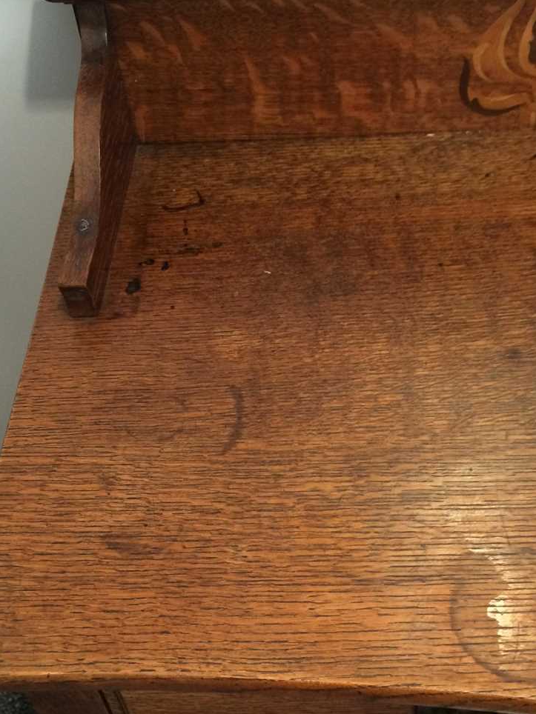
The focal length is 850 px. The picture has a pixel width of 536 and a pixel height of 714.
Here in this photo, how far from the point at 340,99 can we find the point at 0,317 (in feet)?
1.58

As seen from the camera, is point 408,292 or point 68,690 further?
point 408,292

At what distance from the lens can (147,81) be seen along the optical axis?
0.70m

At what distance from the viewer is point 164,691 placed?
475 millimetres

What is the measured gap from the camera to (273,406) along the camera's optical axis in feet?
1.82

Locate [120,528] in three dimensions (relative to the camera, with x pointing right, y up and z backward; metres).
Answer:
(-0.09, -0.10, -0.50)

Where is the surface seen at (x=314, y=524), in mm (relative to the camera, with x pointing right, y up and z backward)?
(27, -98, -494)

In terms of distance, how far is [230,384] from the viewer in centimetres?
57

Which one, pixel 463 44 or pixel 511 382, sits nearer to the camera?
pixel 511 382

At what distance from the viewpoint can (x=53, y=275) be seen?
0.65m

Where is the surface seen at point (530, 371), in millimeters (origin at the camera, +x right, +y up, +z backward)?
(173, -10, -556)

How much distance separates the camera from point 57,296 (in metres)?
0.63

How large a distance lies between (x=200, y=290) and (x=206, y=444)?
0.44 ft

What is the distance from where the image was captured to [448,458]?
0.52 meters

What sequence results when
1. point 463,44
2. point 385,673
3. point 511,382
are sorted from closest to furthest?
point 385,673, point 511,382, point 463,44

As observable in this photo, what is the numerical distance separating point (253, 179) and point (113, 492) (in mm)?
298

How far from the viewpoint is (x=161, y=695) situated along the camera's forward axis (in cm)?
52

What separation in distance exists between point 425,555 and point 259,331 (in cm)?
20

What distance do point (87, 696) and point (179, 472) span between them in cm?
15

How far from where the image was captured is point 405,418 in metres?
0.54

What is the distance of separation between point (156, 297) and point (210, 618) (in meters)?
0.25

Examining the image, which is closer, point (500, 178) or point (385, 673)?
point (385, 673)

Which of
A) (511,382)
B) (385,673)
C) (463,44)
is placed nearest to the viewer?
(385,673)
